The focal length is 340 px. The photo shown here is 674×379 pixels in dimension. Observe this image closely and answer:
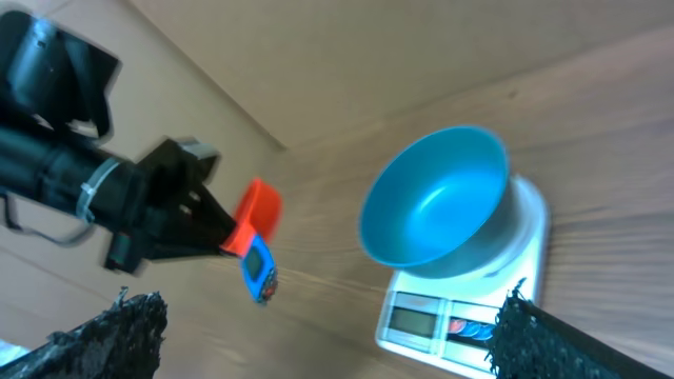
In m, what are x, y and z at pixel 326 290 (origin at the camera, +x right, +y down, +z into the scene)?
(-0.011, 0.155, 0.520)

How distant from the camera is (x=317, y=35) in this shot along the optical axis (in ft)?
2.063

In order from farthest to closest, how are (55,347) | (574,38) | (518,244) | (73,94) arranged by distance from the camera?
(574,38), (518,244), (73,94), (55,347)

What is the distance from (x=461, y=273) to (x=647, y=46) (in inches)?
13.64

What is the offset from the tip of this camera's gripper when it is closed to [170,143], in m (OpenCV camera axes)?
(-0.131, -0.070, 0.178)

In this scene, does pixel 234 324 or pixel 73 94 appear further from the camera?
pixel 234 324

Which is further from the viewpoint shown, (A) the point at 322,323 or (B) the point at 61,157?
(A) the point at 322,323

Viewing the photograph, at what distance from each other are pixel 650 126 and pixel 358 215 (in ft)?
1.255

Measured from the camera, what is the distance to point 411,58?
58.1 cm

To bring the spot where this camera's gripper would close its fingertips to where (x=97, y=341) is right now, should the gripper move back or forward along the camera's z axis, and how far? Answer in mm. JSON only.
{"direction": "back", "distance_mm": 27}

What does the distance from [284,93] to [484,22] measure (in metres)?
0.477

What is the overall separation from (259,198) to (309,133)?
684 mm

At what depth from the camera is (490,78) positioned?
0.546 m

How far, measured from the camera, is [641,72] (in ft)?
1.221

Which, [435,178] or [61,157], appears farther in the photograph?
[435,178]

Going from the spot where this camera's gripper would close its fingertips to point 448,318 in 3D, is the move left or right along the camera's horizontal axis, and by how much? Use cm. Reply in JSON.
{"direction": "right", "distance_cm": 11.1}

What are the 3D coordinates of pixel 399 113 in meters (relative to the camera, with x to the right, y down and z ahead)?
(0.134, -0.153, 0.700)

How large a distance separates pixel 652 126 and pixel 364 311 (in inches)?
14.34

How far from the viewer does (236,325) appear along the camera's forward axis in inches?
25.22

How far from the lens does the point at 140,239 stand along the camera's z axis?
24.9 centimetres

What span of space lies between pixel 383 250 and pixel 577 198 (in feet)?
0.653

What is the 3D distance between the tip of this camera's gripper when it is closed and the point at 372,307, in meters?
0.363

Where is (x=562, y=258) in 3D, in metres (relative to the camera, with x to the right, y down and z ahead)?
(0.210, 0.065, 0.311)

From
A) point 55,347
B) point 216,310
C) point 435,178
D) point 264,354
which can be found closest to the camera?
point 55,347

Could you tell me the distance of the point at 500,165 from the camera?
32.8cm

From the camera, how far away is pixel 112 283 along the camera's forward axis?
0.859 metres

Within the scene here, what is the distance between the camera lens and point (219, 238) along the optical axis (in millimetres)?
273
